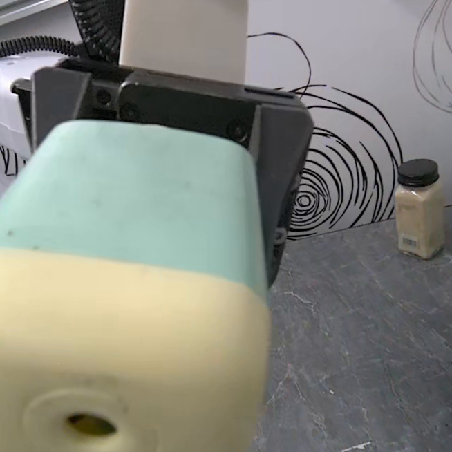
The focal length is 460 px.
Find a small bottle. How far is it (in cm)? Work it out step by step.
Location: (421, 202)
Edge pixels: (419, 159), (419, 256)
Apparent size = 256 - 159 = 97 px
Real size ≈ 11.0 cm
Distance from the camera = focal length · real size / apparent size = 460 · 11.0 / 97 = 52.2 cm
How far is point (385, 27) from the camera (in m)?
0.609
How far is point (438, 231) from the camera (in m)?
0.555
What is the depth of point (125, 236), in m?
0.069
